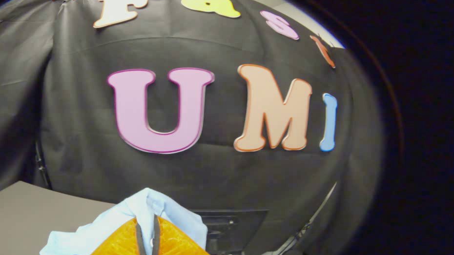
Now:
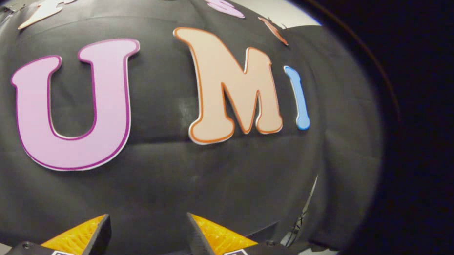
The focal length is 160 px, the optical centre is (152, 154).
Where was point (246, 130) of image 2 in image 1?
[273, 146]
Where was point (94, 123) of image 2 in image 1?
[177, 127]
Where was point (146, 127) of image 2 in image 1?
[209, 134]
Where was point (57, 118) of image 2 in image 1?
[150, 118]
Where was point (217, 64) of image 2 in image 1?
[265, 96]
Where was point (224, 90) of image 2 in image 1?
[264, 118]
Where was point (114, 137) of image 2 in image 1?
[189, 137]
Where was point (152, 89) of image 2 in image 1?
[217, 110]
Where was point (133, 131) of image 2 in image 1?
[201, 136]
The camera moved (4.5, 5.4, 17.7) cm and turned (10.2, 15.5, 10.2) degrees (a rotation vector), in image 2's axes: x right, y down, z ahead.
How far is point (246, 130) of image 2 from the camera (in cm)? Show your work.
In image 1: (273, 146)
Lens distortion: too large to triangulate
Depth by eye ≈ 31.1 cm
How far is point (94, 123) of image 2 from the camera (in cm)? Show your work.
In image 1: (177, 127)
Lens distortion: too large to triangulate
Depth by eye ≈ 26.5 cm
